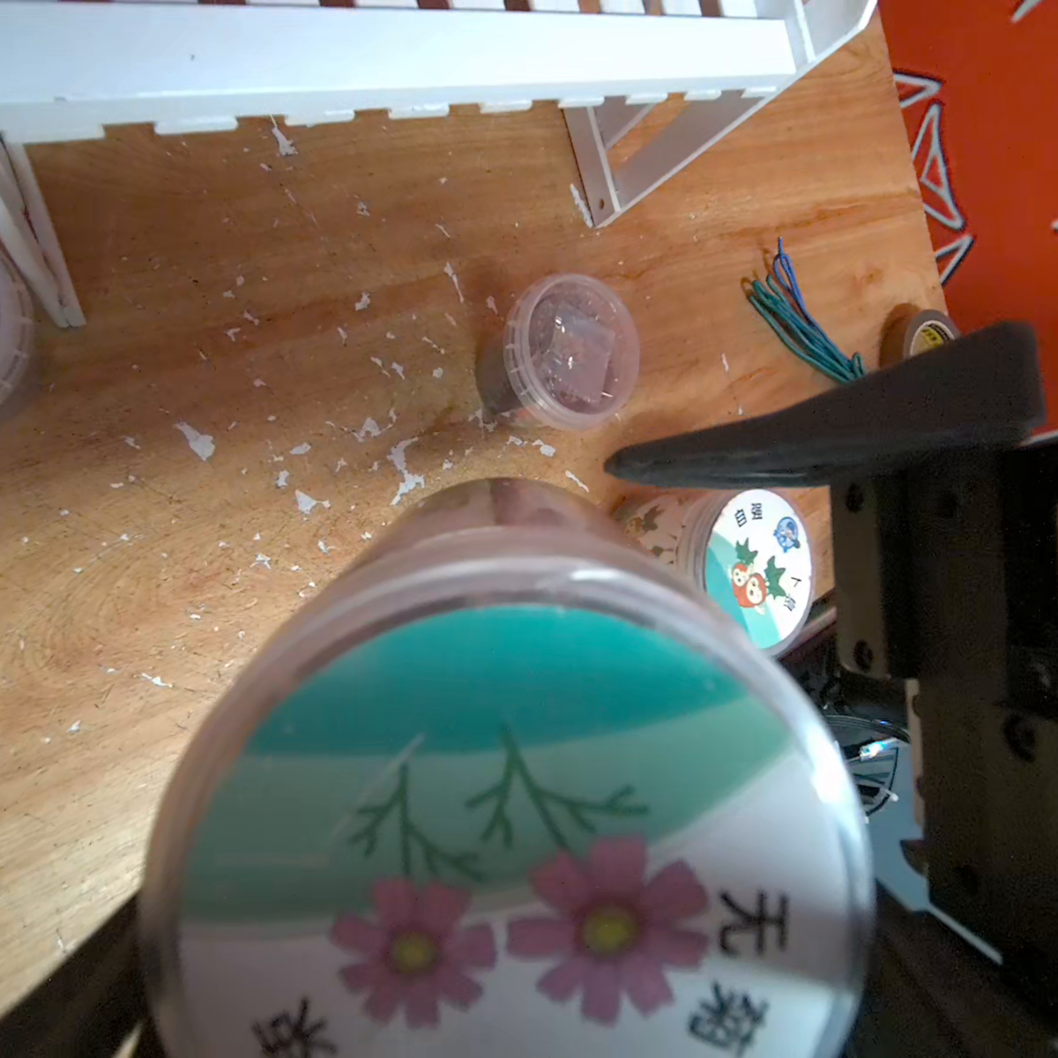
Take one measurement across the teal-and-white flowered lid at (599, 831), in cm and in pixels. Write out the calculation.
True size ~ 6.9 cm
Edges: (194, 831), (843, 831)
Size in the image = 843 - 194 = 649 px
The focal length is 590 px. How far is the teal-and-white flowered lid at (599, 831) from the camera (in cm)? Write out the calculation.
Distance from the camera = focal length * true size / size in the image = 590 * 6.9 / 649 = 6.3 cm
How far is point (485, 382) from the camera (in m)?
0.31
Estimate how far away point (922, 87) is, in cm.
56.6
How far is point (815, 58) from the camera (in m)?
0.24
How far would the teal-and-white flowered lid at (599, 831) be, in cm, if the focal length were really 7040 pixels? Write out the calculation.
Distance from the camera = focal length * true size / size in the image = 7040 * 6.9 / 649 = 74.8 cm
